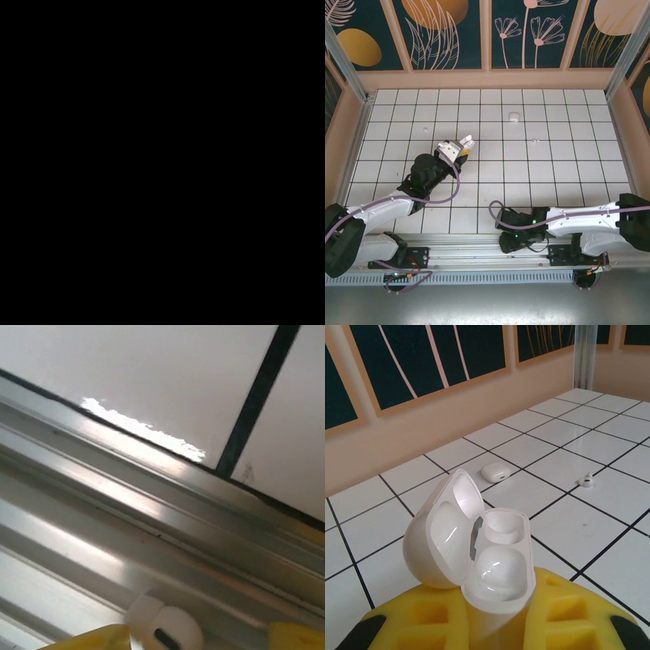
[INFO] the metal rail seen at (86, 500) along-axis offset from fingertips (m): 0.023
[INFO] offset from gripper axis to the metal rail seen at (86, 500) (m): left by 0.032 / up by 0.031
